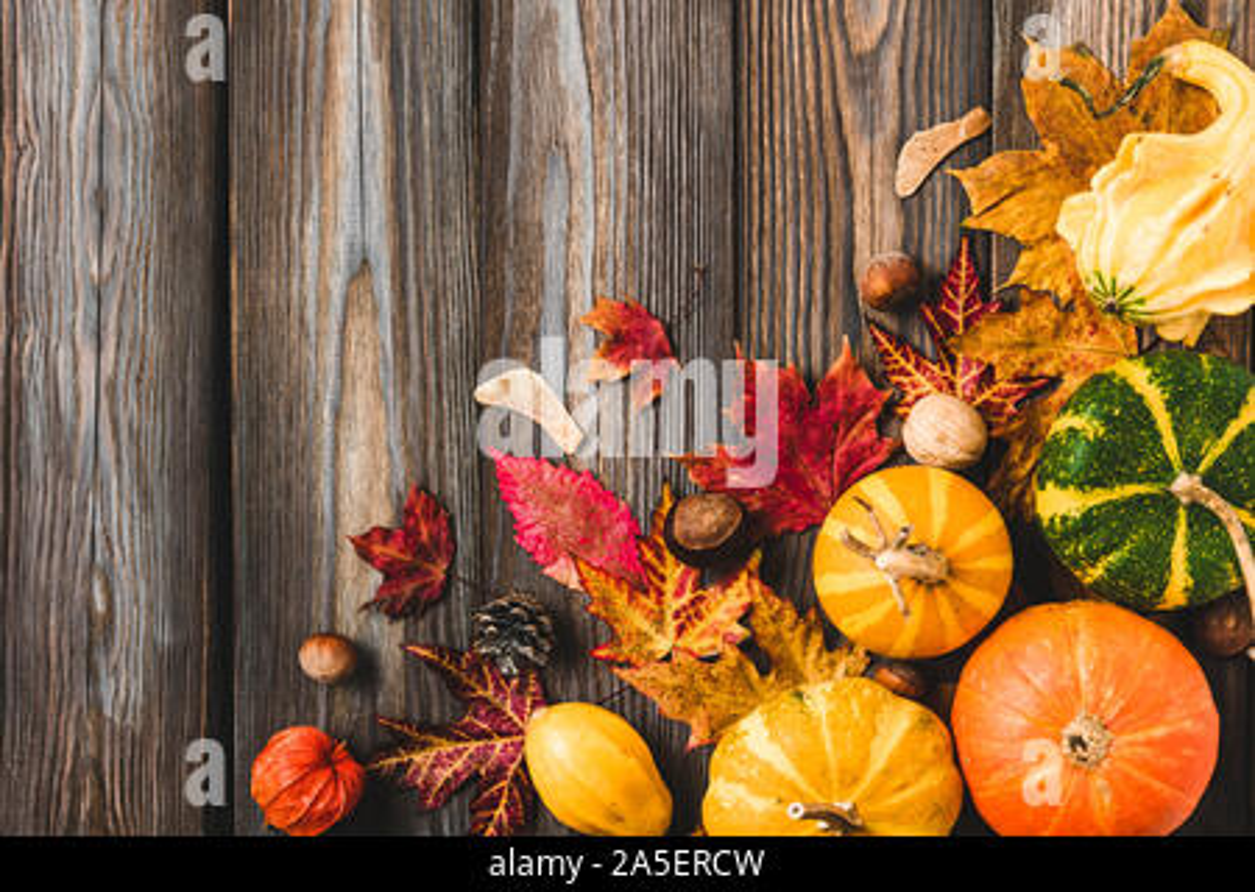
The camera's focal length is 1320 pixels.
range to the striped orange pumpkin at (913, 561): 46.5 cm.
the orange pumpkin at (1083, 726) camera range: 46.3 cm.
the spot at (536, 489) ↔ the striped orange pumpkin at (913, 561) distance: 15.9 cm.
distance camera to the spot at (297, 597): 56.0 cm.
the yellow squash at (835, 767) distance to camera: 47.4 cm.
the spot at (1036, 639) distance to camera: 47.9 cm.
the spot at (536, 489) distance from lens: 54.1 cm.
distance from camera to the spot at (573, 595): 54.6 cm.
